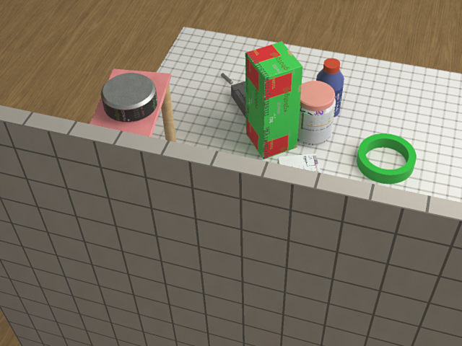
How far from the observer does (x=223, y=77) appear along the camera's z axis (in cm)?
134.1

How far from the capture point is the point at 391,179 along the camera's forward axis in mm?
1137

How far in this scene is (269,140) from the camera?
1161 millimetres

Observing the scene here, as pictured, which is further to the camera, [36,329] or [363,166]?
[363,166]

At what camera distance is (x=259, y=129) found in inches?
45.48

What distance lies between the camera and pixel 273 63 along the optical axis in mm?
1070

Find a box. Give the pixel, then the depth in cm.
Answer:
[273, 99], 109.0 cm

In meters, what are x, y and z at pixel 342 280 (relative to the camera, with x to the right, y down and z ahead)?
(0.111, 0.108, 0.651)

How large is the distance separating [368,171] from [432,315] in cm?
52.0

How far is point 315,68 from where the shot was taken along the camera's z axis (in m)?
1.359

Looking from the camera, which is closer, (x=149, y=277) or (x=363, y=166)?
(x=149, y=277)

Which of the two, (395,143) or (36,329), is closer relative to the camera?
(36,329)

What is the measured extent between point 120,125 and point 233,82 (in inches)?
15.34

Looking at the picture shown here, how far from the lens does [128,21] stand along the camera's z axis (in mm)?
2944

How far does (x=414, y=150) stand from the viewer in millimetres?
1165

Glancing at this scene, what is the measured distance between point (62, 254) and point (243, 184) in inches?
12.12

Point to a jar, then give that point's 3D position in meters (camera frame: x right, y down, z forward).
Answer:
[315, 112], at (0.149, -0.106, 1.148)

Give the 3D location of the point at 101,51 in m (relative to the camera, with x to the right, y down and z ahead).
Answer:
(-0.556, -0.522, 2.806)

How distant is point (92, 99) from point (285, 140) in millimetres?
1585
